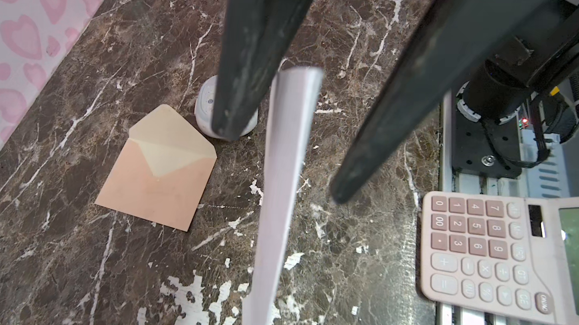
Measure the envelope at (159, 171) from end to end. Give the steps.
True span ≈ 14.8 cm
Edge pixels: (140, 217), (182, 117)
Span in the image = √((182 − 140)² + (217 − 117)²) = 108 px
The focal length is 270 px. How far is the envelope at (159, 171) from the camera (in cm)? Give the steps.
Depth = focal length × true span / span in the image = 270 × 14.8 / 108 = 37.0 cm
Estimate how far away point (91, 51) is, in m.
0.554
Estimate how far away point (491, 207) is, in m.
0.293
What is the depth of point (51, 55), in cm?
57.1
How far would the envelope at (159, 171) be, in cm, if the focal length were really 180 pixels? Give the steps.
Depth = focal length × true span / span in the image = 180 × 14.8 / 108 = 24.7 cm
